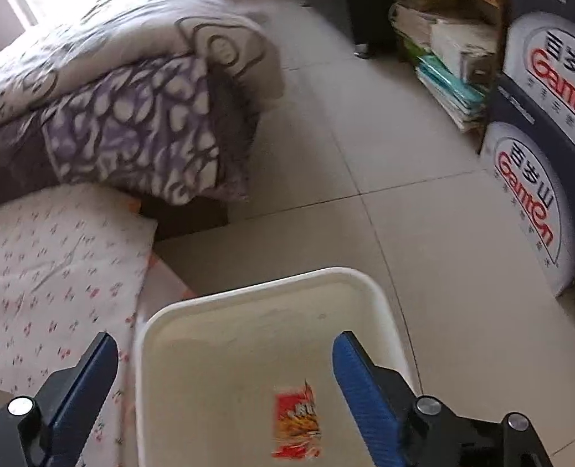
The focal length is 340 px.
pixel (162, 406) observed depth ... 27.2 cm
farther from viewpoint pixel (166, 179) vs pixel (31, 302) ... pixel (166, 179)
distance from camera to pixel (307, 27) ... 127.2 cm
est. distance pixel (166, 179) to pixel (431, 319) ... 47.3 cm
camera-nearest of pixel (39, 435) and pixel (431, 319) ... pixel (39, 435)
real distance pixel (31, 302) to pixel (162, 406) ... 21.8 cm
